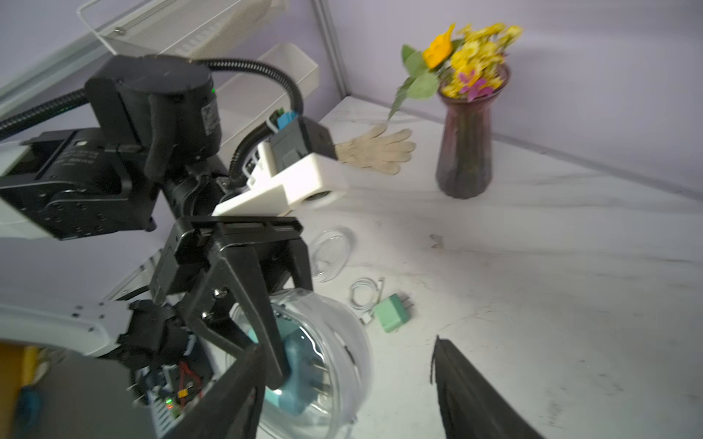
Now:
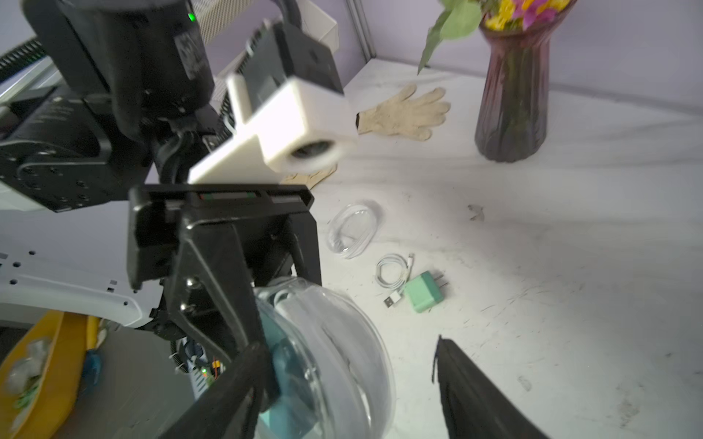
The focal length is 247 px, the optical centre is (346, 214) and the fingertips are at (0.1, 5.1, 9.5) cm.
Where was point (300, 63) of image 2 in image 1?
[314, 142]
